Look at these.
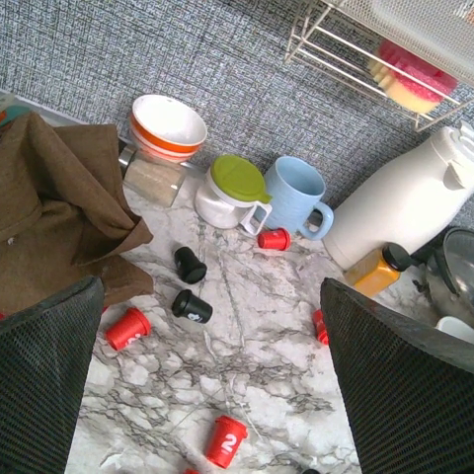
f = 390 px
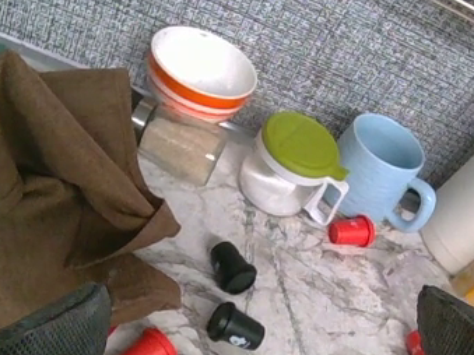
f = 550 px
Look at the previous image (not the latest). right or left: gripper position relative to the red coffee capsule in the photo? right
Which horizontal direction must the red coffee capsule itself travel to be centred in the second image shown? right
